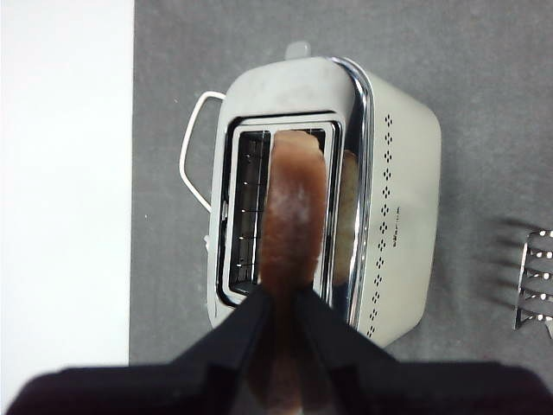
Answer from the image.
Compute the depth of the slice located at column 294, row 208 in camera coordinates. Tell me briefly.
11 cm or so.
Estimate the depth separation of point column 505, row 171 relative to point column 270, row 70. Tell me briefly.
Point column 505, row 171 is farther by 6 cm.
What is the distance between the camera and point column 365, row 116? Tell me briefly.
About 27 cm.
Camera distance of point column 301, row 326? Tell me briefly.
It's about 10 cm away.
